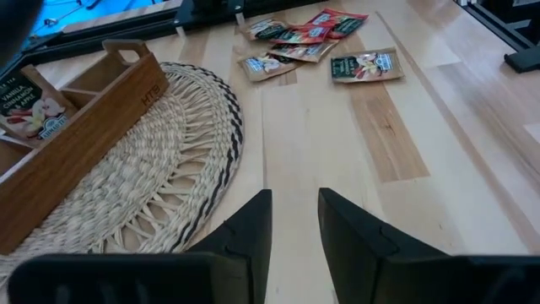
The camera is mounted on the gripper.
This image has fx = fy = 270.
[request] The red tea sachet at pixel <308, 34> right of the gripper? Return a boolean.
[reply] true
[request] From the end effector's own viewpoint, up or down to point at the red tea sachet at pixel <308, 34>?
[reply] up
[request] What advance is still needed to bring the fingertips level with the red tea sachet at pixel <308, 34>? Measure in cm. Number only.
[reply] 31.4
